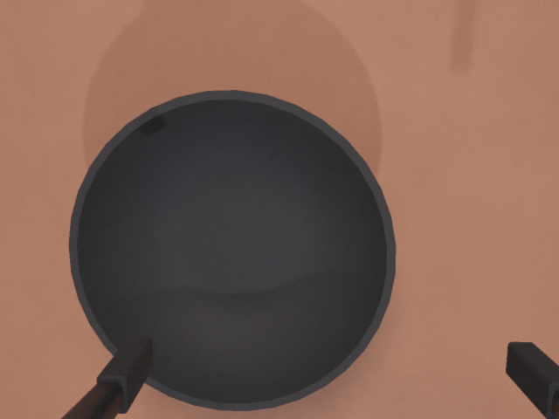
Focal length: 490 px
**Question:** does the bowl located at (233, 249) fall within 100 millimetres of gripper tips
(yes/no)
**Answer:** yes

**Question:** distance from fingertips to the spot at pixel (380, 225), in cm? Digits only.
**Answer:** 5.3

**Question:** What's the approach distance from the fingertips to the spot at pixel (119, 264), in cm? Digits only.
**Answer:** 5.9

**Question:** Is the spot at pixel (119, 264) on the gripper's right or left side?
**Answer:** left

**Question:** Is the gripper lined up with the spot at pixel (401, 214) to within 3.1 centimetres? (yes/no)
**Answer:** no

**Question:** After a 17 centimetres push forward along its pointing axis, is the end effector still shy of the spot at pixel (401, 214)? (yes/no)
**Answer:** no

